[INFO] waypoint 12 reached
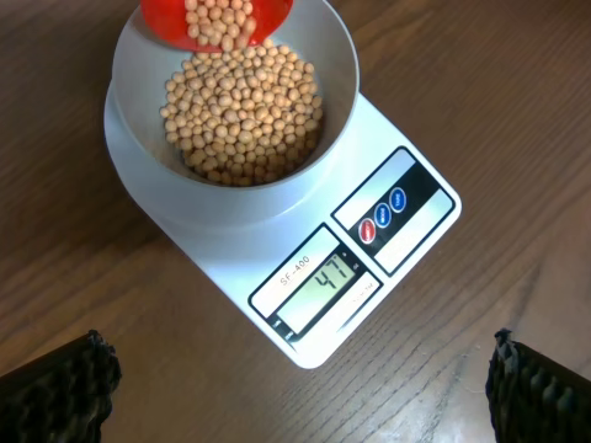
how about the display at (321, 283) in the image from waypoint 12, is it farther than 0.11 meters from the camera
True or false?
True.
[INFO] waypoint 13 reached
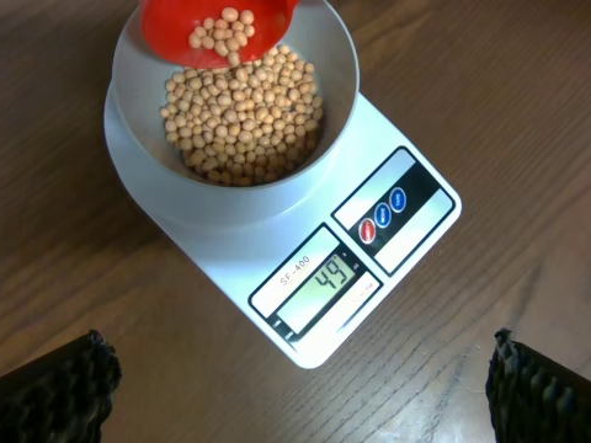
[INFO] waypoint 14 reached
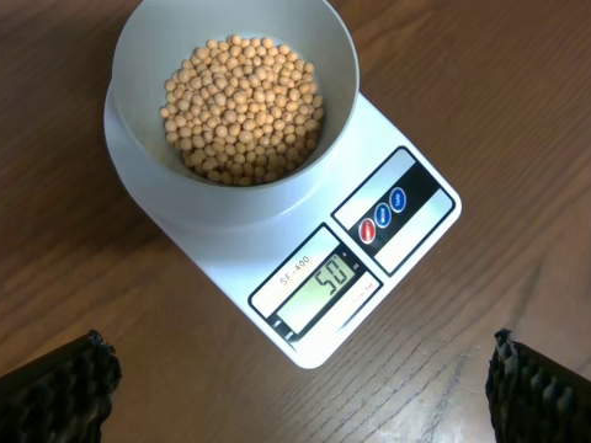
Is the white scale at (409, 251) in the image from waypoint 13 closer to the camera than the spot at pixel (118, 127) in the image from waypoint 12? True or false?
False.
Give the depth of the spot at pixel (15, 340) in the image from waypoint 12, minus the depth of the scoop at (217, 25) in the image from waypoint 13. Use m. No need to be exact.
0.05 meters.
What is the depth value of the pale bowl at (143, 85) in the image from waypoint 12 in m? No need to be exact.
Around 0.21 meters.
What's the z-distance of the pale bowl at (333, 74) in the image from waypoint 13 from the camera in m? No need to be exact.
Around 0.22 meters.
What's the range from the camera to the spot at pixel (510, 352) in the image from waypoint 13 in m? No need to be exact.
Around 0.09 meters.
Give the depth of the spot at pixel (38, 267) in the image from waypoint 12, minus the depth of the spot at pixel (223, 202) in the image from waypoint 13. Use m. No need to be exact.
0.06 meters.
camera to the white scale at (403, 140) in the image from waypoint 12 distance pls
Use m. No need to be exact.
Around 0.26 meters.
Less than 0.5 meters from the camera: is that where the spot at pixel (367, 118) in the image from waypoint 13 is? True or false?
True.
